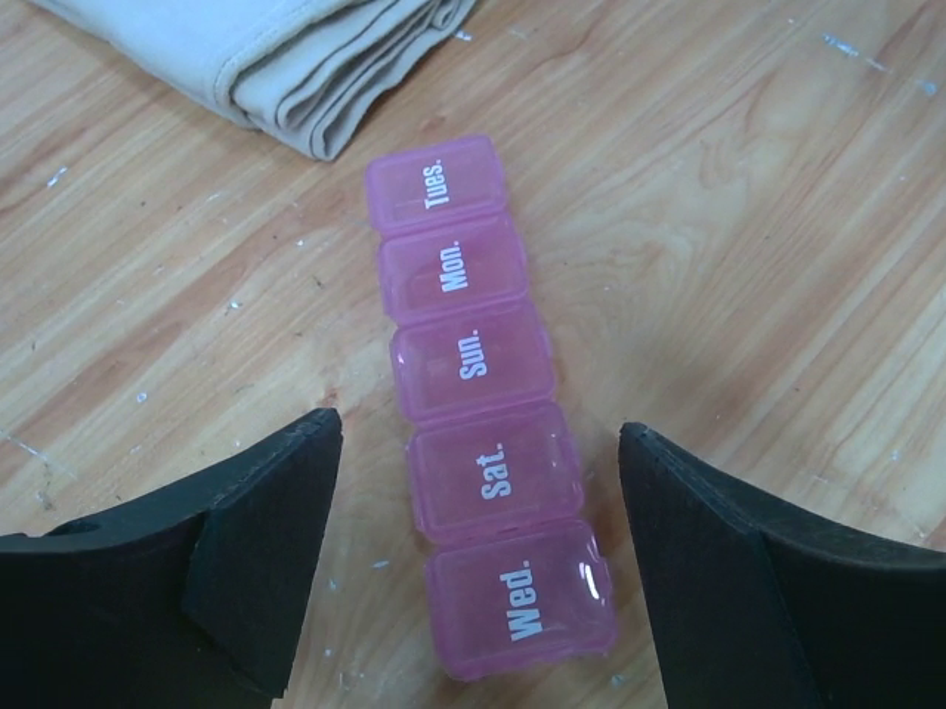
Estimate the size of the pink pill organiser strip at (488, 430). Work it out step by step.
Physical size ≈ 14.0 cm
Endpoints: (437, 145), (531, 663)
Size in pixels = sqrt((531 - 437)^2 + (663 - 145)^2) = 526 px
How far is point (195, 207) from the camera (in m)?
0.202
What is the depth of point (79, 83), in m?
0.231
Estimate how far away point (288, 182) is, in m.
0.202
